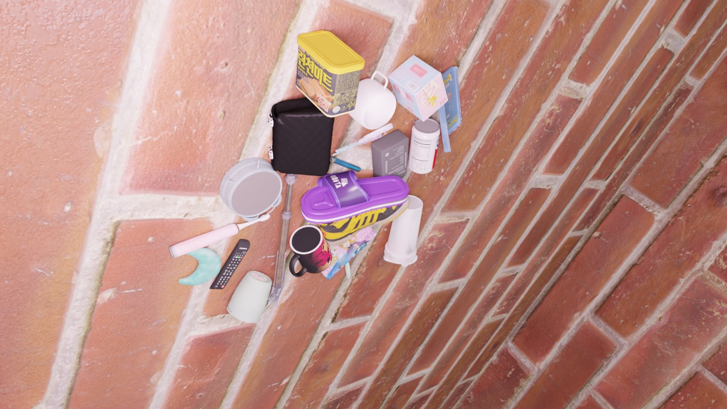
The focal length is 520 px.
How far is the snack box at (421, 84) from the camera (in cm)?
114.8
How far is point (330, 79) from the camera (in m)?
0.906
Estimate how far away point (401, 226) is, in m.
1.457
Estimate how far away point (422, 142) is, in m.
1.281
